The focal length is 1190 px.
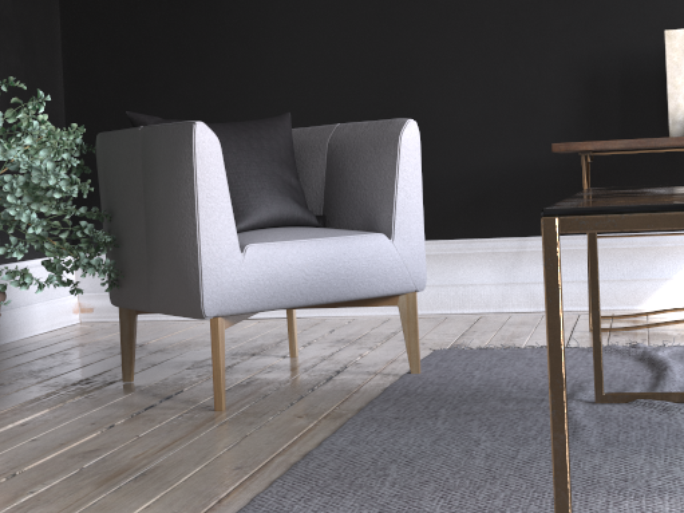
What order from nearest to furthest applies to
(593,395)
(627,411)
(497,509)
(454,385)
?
(497,509) < (627,411) < (593,395) < (454,385)

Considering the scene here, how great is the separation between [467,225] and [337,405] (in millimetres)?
2084

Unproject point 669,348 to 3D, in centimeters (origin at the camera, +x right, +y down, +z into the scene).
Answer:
(107, 30, 385)

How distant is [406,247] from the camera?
3645 mm

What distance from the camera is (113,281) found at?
3699 mm

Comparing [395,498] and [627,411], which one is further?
[627,411]

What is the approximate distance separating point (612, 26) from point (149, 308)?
2533 mm

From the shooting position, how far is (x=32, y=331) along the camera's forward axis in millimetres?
5255

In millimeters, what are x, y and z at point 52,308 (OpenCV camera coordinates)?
(-1303, 233, 5439)

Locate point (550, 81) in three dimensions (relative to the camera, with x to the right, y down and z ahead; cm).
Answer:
(91, -76, 510)

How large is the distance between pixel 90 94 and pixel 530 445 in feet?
11.7

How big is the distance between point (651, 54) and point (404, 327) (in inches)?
79.9

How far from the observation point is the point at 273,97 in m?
5.41

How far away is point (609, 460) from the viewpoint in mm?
2488

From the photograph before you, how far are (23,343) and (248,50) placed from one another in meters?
1.63

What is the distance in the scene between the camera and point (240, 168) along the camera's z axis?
11.9 ft

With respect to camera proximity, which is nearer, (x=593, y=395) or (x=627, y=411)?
(x=627, y=411)

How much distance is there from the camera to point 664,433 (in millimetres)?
2703

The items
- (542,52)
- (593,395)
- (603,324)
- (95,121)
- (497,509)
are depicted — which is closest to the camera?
(497,509)

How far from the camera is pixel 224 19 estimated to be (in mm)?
5439

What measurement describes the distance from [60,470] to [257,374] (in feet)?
4.05

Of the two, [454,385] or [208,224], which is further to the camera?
[454,385]

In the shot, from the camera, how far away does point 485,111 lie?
17.0 ft
